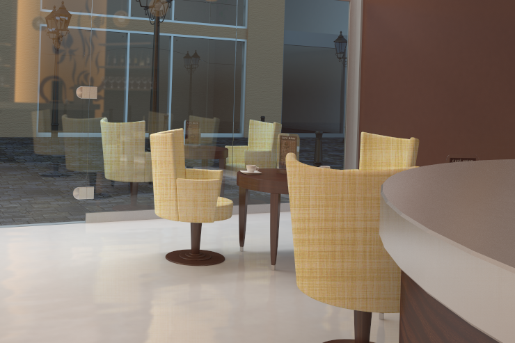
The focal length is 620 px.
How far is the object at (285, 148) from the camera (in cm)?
508.1
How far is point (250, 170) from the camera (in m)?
4.998
